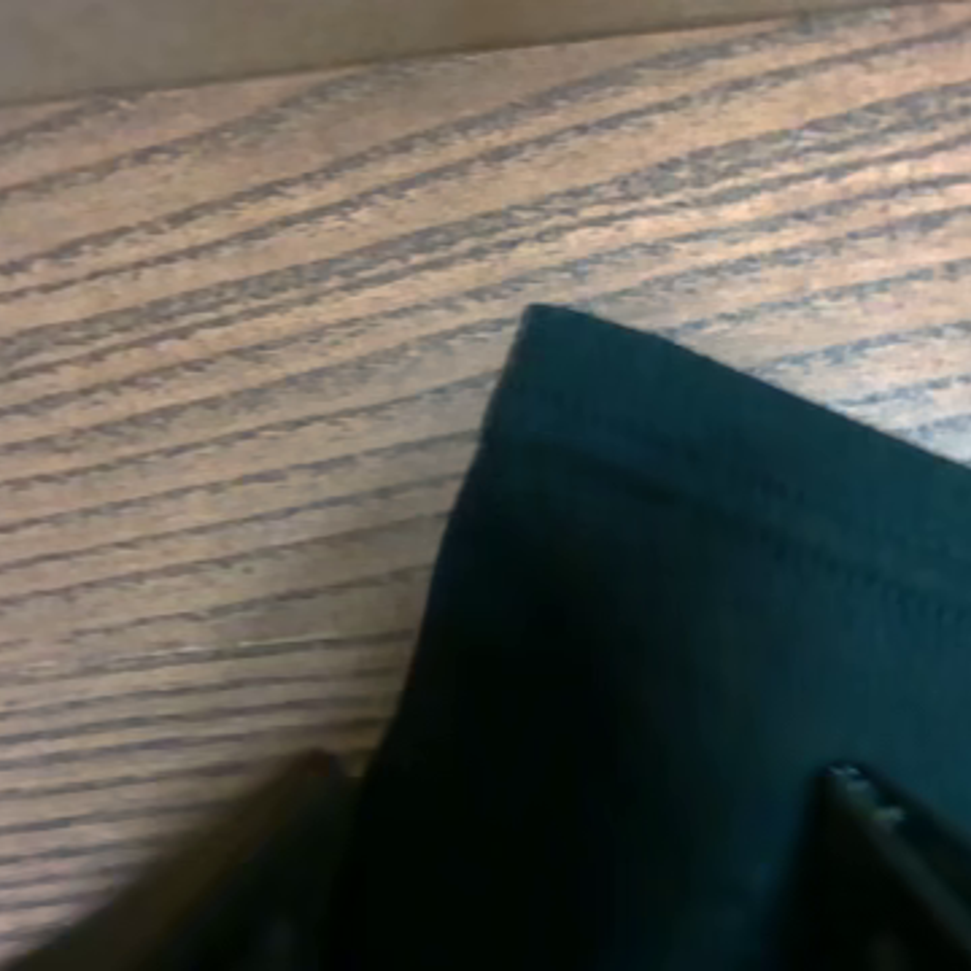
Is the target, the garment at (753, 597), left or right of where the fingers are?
Confirmed: right.
